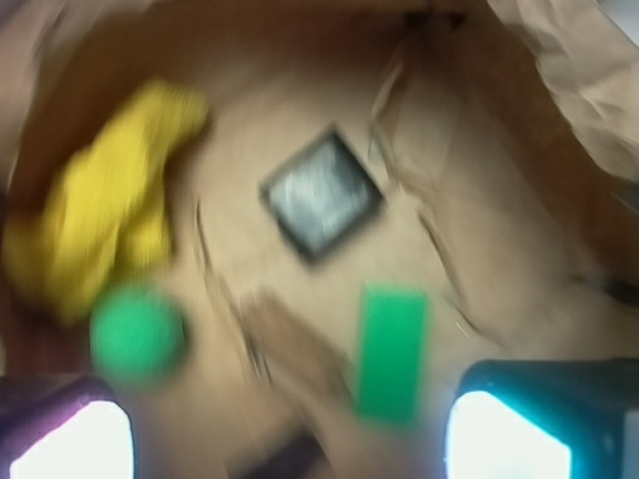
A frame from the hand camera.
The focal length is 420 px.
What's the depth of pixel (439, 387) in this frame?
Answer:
~19.9 centimetres
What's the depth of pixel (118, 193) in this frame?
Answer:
~16.3 centimetres
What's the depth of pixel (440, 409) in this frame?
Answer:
~19.7 centimetres
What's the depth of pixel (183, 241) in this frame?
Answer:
~20.6 centimetres
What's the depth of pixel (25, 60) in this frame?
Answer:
~12.9 centimetres
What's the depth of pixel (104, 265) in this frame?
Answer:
~17.1 centimetres
